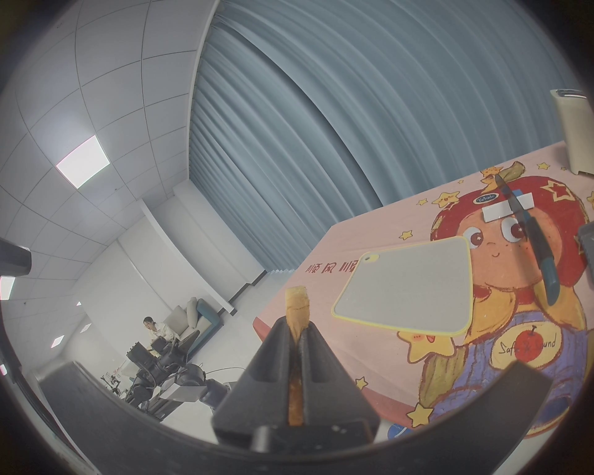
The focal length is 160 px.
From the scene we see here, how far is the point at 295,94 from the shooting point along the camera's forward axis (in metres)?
0.866

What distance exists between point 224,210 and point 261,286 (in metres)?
1.669

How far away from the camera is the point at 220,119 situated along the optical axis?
1.440 meters

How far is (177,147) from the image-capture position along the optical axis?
2.062m

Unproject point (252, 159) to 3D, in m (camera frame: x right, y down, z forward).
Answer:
(-0.471, -0.827, 1.569)

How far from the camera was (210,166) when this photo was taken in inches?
87.42

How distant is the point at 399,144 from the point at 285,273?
256.2cm

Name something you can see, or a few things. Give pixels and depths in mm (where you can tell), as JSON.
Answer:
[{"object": "knife", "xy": [533, 242]}, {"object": "cutting board", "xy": [408, 288], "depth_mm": 238}, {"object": "bread", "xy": [298, 303], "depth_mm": 85}]

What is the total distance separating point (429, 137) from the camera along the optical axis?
0.612m

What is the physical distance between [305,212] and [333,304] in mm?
1351

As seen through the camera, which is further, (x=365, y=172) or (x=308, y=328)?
(x=365, y=172)

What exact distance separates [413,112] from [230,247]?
11.736ft

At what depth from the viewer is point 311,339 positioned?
2.82 inches

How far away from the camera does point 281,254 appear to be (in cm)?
253.5

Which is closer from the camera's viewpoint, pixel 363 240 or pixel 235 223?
pixel 363 240

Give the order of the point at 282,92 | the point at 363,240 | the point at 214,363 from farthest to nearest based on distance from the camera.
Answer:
the point at 214,363
the point at 282,92
the point at 363,240

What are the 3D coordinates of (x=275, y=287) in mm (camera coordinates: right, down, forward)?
(-355, 850, 2637)

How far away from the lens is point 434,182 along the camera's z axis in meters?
0.752
